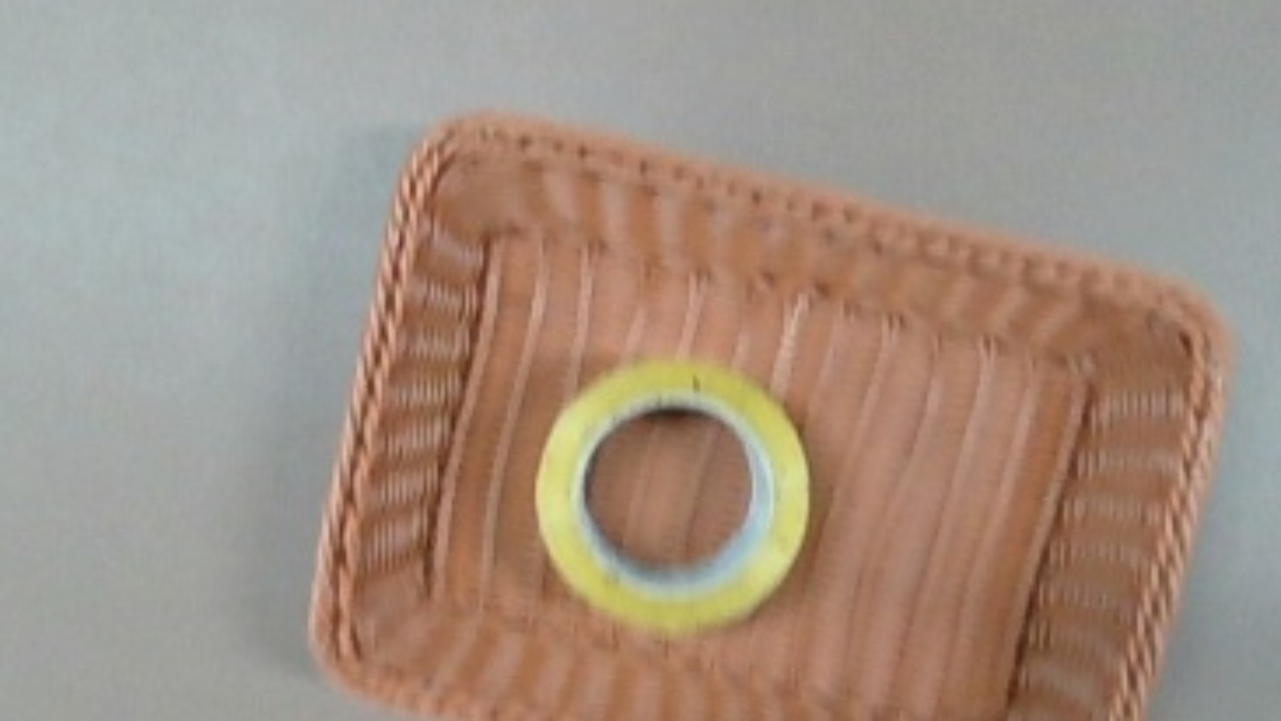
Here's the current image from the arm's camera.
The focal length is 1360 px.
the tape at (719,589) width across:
4.7 in
